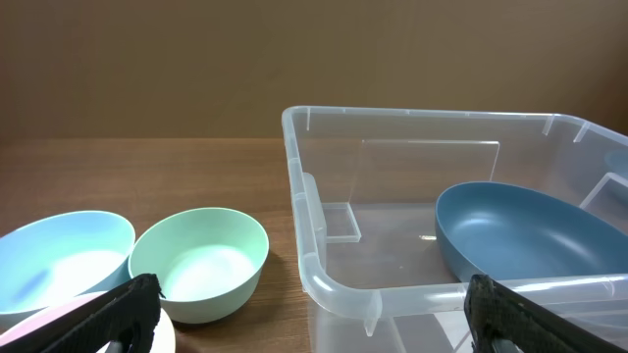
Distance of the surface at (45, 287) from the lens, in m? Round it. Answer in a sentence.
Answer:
Seen from the camera, the surface at (45, 287) lies at a depth of 0.29 meters.
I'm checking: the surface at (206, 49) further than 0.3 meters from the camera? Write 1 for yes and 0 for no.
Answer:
1
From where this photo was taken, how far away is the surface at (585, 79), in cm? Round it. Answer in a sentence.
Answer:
The camera sees the surface at (585, 79) at a depth of 64 centimeters.
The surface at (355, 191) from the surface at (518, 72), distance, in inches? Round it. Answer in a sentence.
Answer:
In the real scene, the surface at (355, 191) and the surface at (518, 72) are separated by 18 inches, point to point.
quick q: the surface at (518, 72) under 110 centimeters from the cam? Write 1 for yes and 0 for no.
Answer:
1
